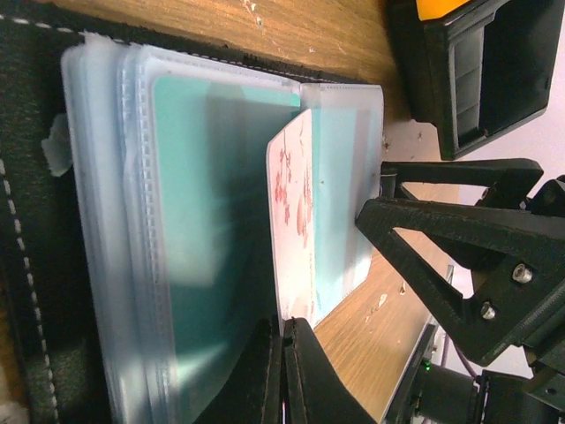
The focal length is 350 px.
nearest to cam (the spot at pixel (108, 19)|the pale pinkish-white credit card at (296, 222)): the spot at pixel (108, 19)
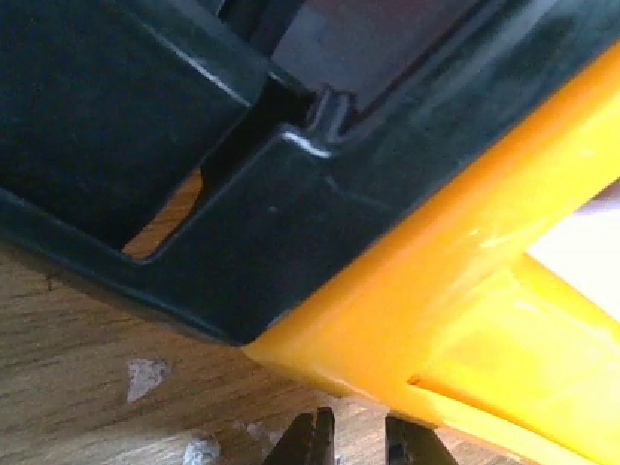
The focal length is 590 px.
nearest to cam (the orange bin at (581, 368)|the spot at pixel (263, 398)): the orange bin at (581, 368)
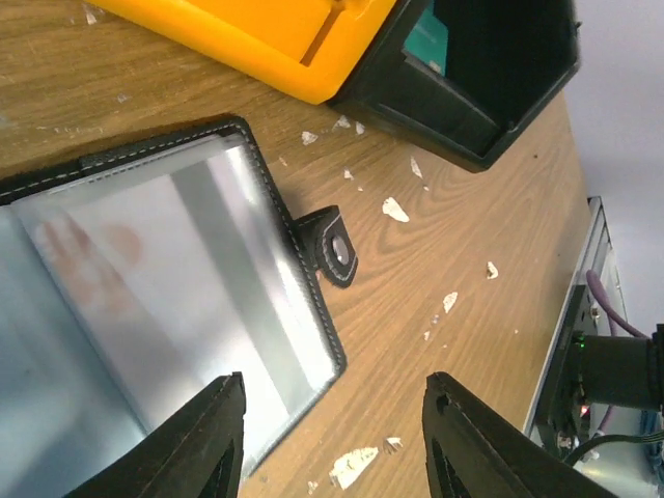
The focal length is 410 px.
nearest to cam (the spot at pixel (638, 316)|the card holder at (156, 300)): the card holder at (156, 300)
